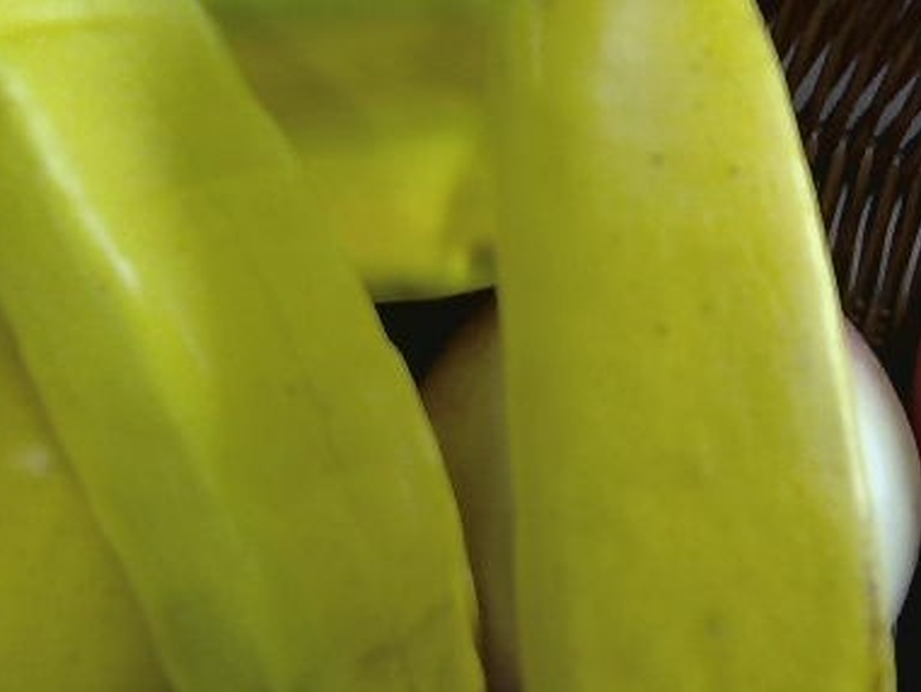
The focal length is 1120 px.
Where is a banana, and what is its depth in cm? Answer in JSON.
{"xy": [702, 632], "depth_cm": 9.5}
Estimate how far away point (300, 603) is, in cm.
11.9
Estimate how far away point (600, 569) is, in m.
0.098
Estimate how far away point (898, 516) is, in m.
0.149
